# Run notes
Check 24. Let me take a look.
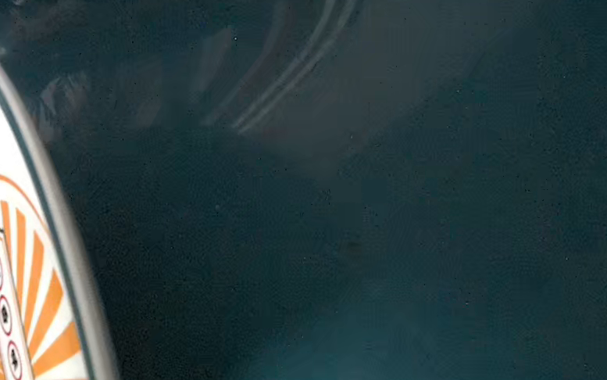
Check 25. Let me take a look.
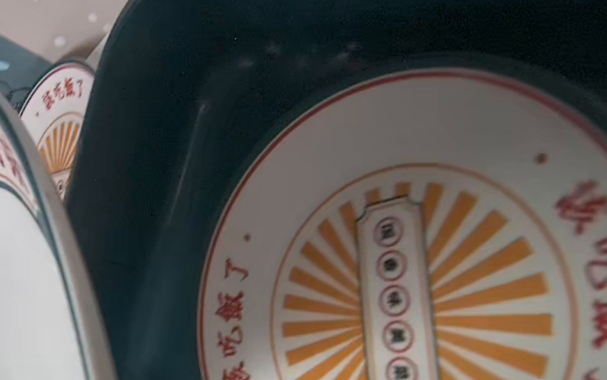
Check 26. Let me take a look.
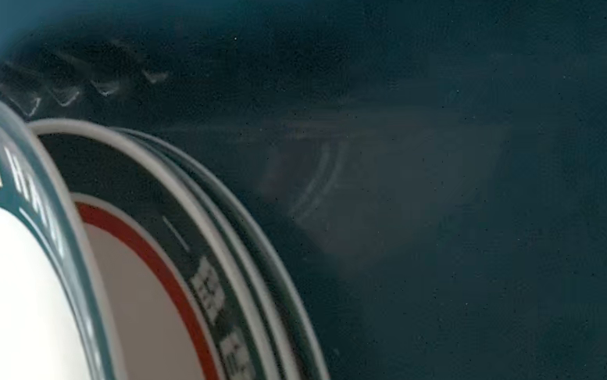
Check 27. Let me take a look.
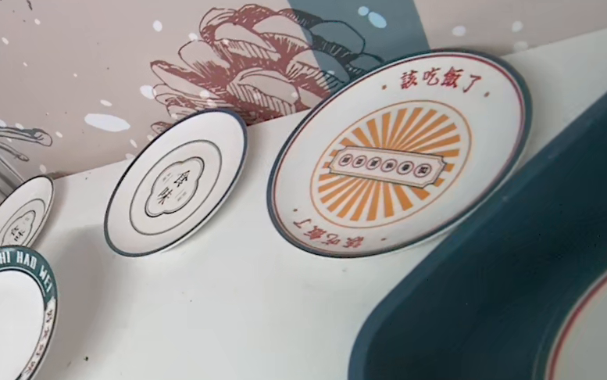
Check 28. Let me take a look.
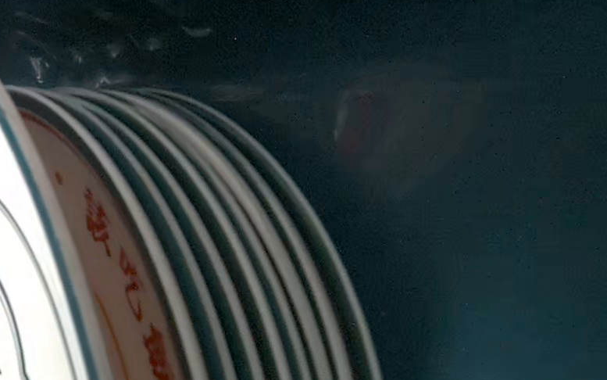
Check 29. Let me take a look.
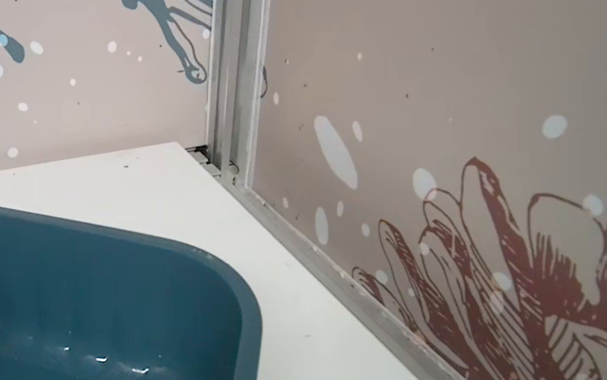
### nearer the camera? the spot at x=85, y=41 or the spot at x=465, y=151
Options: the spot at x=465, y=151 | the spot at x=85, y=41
the spot at x=465, y=151

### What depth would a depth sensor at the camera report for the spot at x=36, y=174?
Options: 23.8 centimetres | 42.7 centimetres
42.7 centimetres

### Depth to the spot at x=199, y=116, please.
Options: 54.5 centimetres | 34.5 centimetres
54.5 centimetres

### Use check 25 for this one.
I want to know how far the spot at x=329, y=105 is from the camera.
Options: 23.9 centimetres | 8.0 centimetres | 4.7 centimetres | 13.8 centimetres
23.9 centimetres

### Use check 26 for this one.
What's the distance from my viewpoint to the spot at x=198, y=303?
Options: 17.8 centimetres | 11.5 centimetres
11.5 centimetres

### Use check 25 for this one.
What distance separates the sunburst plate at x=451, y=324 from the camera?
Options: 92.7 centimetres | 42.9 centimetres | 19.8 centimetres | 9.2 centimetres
19.8 centimetres

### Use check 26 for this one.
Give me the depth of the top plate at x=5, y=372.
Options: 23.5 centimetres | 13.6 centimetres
13.6 centimetres

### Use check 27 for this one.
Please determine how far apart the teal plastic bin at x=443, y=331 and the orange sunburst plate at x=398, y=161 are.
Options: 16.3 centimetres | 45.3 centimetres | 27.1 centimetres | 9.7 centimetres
16.3 centimetres

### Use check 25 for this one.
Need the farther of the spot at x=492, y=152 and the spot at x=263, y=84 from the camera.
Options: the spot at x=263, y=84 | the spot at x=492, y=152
the spot at x=263, y=84

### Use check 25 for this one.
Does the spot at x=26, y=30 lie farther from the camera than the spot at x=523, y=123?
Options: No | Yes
Yes

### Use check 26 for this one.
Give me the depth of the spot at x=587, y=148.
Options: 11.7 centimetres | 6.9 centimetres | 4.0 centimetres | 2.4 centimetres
11.7 centimetres

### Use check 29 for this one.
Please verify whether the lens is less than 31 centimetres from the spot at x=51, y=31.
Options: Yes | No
No

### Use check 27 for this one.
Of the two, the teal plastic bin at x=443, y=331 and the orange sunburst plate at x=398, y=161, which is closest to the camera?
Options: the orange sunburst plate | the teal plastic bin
the teal plastic bin

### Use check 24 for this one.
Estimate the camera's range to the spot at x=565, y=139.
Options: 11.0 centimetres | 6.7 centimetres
11.0 centimetres

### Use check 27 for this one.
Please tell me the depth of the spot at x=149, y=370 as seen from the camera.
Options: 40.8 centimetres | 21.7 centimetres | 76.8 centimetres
40.8 centimetres

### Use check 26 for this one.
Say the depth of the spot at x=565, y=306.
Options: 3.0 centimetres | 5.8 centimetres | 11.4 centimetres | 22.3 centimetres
11.4 centimetres

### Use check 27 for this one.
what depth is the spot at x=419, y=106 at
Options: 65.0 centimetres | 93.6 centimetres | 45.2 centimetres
45.2 centimetres

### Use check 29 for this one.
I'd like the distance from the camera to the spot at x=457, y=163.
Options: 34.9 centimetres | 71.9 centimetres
34.9 centimetres

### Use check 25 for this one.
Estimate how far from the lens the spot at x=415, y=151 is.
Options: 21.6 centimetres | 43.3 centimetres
21.6 centimetres

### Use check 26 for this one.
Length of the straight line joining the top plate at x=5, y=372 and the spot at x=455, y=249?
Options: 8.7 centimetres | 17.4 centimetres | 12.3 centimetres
12.3 centimetres

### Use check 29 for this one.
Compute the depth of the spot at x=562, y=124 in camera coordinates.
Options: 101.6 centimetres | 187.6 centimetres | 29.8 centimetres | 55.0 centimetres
29.8 centimetres

